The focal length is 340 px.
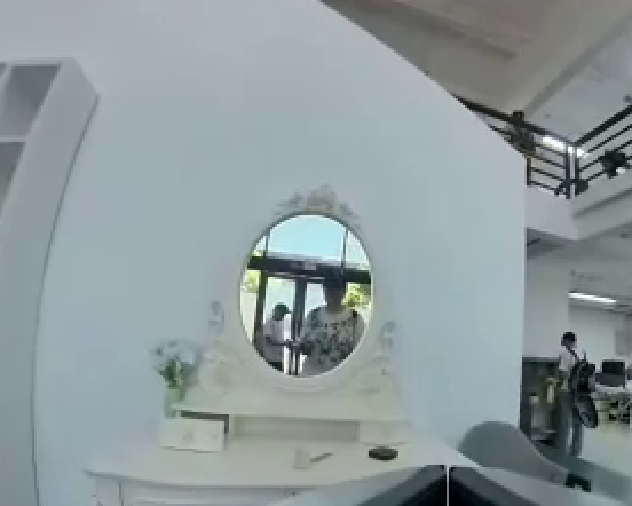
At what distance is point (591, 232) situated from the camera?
2.854 metres

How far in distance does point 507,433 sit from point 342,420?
2.189 feet

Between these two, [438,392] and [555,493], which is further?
[438,392]

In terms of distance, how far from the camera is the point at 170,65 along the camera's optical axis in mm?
1366

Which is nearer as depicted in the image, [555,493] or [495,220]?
[555,493]

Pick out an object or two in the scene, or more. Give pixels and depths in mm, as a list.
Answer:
- vanity [291, 472]: 726 mm

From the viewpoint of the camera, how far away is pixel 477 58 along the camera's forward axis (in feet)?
15.437

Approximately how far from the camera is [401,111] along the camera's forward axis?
4.593 ft

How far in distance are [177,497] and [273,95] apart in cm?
130.6

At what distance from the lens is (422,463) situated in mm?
771

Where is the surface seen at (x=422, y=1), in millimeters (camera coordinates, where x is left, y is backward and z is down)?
(-1193, -4207, -3541)

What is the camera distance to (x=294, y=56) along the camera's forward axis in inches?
55.60

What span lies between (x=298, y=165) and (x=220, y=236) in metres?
0.365

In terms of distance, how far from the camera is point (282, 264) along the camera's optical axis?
122.1 cm

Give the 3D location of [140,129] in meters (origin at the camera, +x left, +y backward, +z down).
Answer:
(0.663, -1.311, -0.456)

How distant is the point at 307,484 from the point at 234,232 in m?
0.832

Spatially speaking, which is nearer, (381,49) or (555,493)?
(555,493)

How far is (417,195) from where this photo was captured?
1.306m
